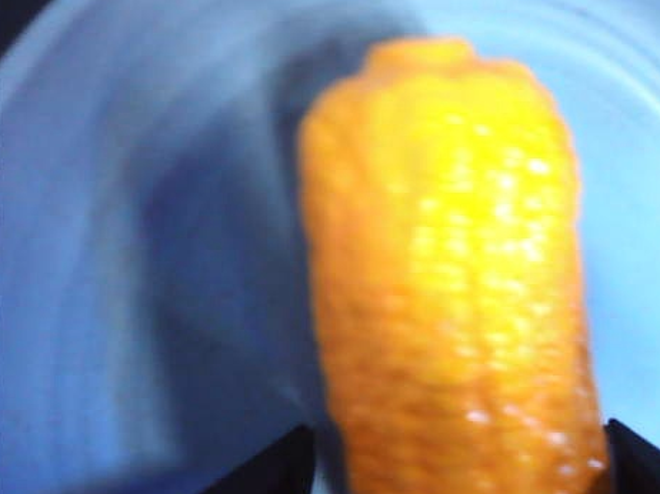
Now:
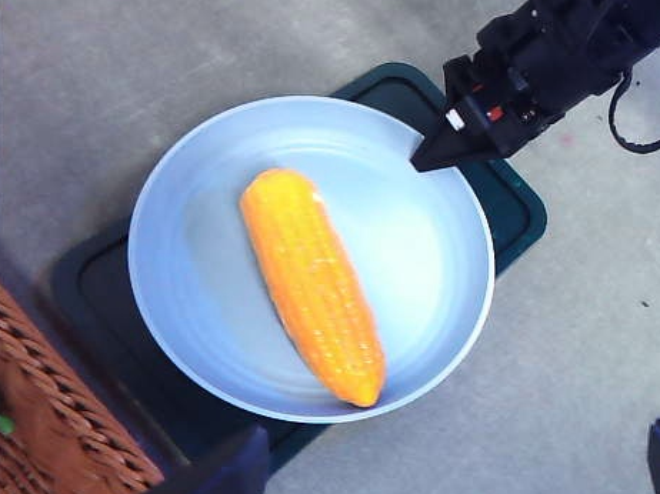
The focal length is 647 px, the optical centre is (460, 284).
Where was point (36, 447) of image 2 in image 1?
out of view
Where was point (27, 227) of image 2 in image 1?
out of view
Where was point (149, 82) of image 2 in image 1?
out of view
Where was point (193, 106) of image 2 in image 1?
out of view
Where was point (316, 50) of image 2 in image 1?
out of view
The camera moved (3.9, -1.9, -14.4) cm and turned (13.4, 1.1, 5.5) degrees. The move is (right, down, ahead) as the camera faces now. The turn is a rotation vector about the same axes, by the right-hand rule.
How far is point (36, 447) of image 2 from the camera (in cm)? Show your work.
Same point in image 1: out of view, so can't triangulate
Depth by eye ≈ 30.7 cm
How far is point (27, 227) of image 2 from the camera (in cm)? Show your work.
Same point in image 1: out of view, so can't triangulate
Depth by eye ≈ 36.0 cm
